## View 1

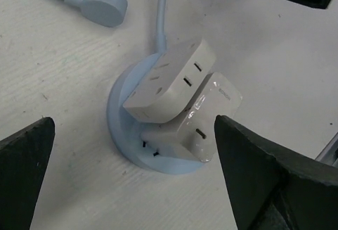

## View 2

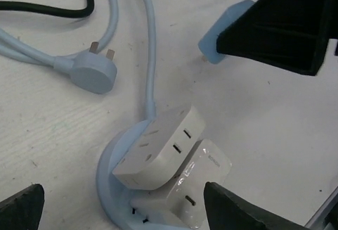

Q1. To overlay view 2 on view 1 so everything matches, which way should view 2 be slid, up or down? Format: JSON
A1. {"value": "up"}

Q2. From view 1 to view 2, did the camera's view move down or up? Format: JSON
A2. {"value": "up"}

